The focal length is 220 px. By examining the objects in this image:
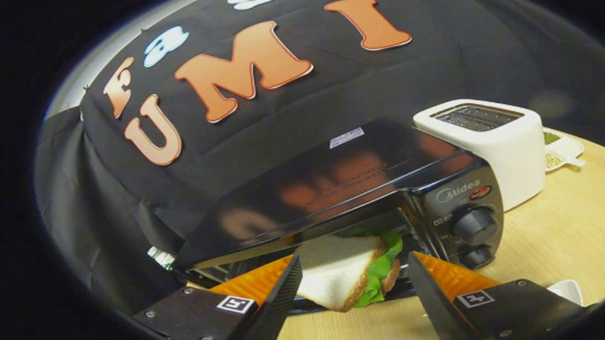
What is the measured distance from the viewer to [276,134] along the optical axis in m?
0.656

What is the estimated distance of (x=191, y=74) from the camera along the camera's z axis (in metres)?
0.554

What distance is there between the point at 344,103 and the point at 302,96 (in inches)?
4.83

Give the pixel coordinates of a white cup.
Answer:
(567, 290)

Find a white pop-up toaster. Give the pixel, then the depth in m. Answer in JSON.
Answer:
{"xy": [493, 140], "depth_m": 0.160}

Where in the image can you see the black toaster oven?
(346, 180)

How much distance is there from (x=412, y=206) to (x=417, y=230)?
33 mm

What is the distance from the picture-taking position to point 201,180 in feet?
2.507

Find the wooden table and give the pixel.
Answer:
(593, 227)

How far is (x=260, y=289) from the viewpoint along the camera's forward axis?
0.100 metres

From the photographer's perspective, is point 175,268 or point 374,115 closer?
point 175,268

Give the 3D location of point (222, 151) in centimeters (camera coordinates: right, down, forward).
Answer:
(-26.9, -7.3, 69.7)

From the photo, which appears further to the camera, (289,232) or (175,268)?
(175,268)

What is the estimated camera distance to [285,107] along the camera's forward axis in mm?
616

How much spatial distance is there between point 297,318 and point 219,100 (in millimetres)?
650

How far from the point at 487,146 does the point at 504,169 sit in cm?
4.5

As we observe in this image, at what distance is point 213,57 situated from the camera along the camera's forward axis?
1.729 ft

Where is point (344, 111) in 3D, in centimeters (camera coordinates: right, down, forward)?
(11.4, -19.6, 60.2)

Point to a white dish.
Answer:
[563, 150]

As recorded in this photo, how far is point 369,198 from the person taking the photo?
132 mm

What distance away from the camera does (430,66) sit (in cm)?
50.3

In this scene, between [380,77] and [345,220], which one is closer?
[345,220]
